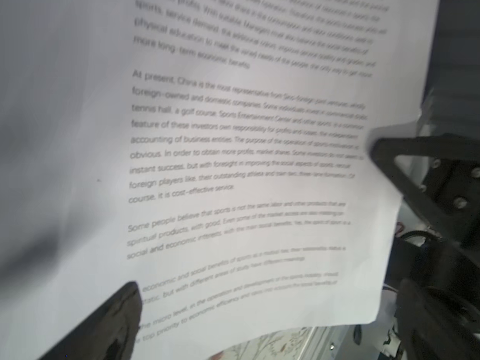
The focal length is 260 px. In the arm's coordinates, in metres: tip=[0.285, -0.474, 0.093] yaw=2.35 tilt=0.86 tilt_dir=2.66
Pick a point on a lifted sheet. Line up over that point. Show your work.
Lifted sheet: at (258, 117)
Spot straight below the gripper: (176, 233)
Error right in the image ≈ 0.049 m
Error up in the image ≈ 0.053 m
Image right, in the arm's axes = (cos(yaw), sin(yaw)) = (cos(2.35), sin(2.35)) = (-0.703, 0.711)
Image up, in the arm's axes = (-sin(yaw), cos(yaw)) = (-0.711, -0.703)
Move = error right × image right + error up × image up = 0.049 × (-0.703, 0.711) + 0.053 × (-0.711, -0.703) = (-0.072, -0.002) m
Goal = tip + move = (0.285, -0.474) + (-0.072, -0.002) = (0.213, -0.476) m
Distance to move = √((-0.072)² + (-0.002)²) = 0.072 m
Lined up before moving (within 0.02 m)? 0.072 ≥ 0.02, so no
